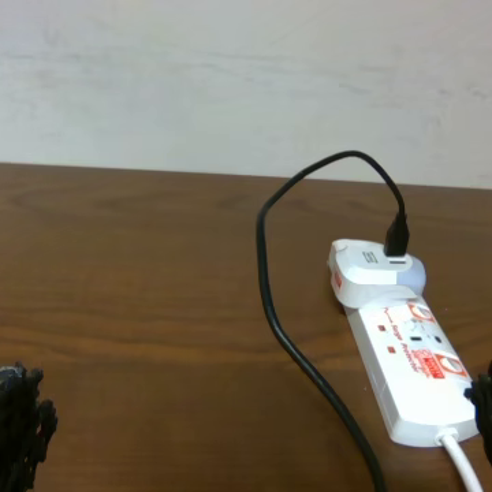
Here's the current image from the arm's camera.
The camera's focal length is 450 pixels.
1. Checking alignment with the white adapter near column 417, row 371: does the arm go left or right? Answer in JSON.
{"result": "right"}
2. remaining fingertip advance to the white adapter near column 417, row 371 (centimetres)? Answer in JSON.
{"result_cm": 16.3}
